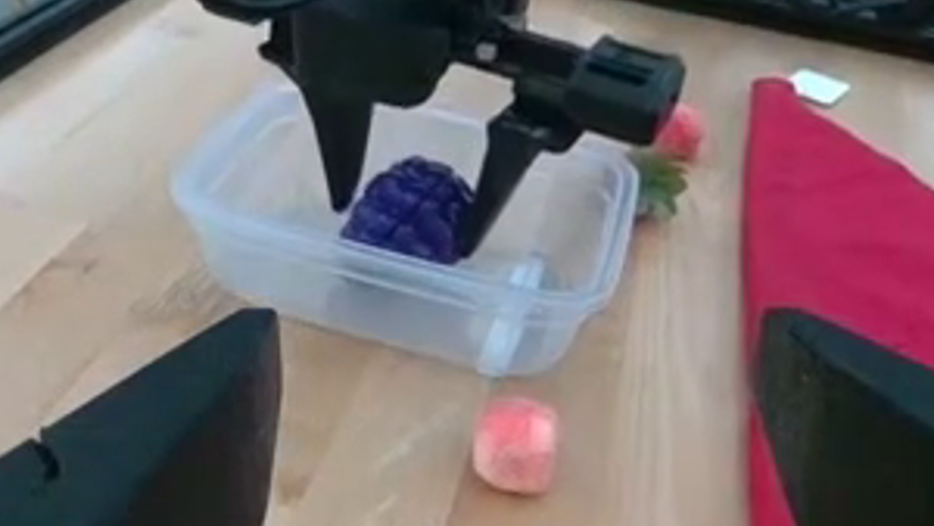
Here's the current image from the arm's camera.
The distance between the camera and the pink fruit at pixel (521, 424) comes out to 33 cm.
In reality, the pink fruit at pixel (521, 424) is 3 cm wide.
